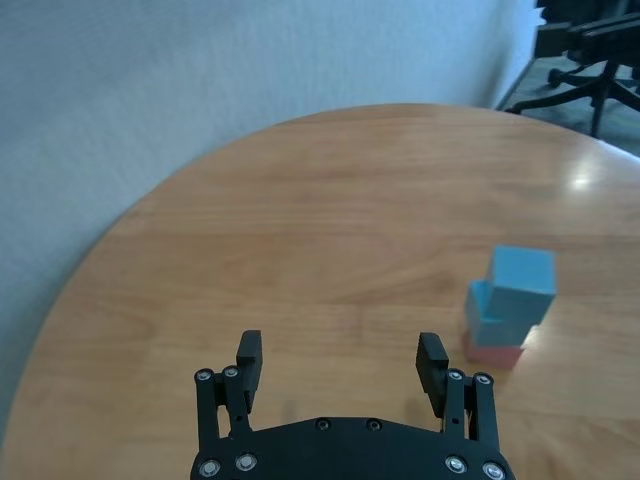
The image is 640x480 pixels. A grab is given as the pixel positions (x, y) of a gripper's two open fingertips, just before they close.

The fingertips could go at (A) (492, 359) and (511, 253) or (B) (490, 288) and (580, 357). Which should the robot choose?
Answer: A

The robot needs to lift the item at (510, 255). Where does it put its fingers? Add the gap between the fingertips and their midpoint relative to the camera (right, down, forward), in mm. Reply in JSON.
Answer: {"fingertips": [[452, 281], [564, 324]], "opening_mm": 65, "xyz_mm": [114, 35, 235]}

